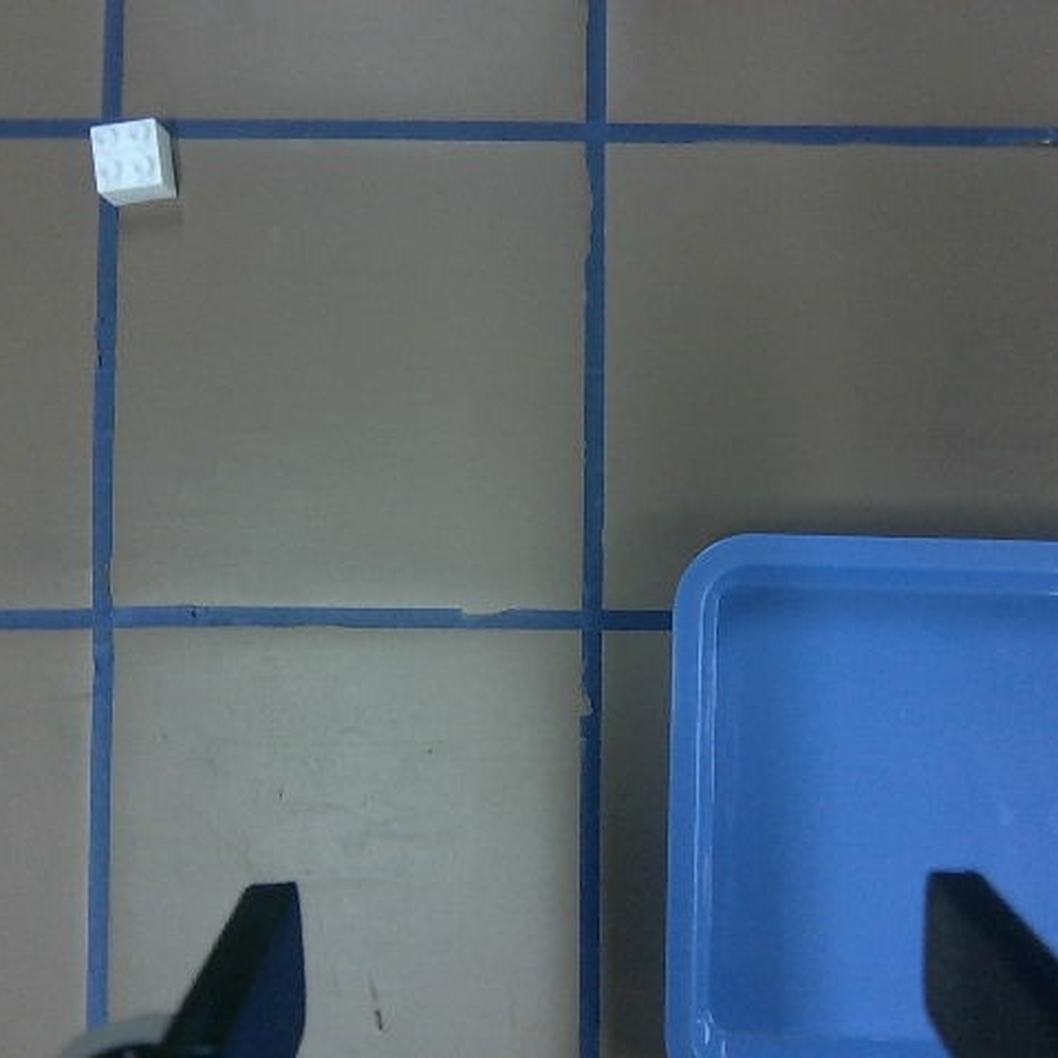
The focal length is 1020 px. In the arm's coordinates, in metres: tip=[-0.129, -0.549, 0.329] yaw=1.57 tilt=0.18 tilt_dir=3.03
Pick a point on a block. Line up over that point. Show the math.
Block: at (131, 148)
Going straight down, the gripper lands at: (545, 697)
Gap right in the image ≈ -0.190 m
Gap up in the image ≈ 0.261 m
Image right, in the arm's axes = (cos(yaw), sin(yaw)) = (cos(1.57), sin(1.57)) = (0.001, 1.000)
Image up, in the arm's axes = (-sin(yaw), cos(yaw)) = (-1.000, 0.001)
Move = gap right * image right + gap up * image up = -0.190 * (0.001, 1.000) + 0.261 * (-1.000, 0.001) = (-0.261, -0.190) m
New position = tip + move = (-0.129, -0.549) + (-0.261, -0.190) = (-0.390, -0.739) m
Length of the move = sqrt((-0.261)^2 + (-0.190)^2) = 0.323 m
Lined up before the move (within 0.02 m)? 0.323 >= 0.02, so no
